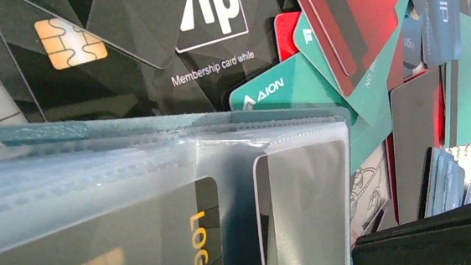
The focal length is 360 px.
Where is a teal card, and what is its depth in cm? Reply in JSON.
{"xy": [459, 112], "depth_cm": 24.1}
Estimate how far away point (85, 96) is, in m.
0.070
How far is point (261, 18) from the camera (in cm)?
10.3
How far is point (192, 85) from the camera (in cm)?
8.8
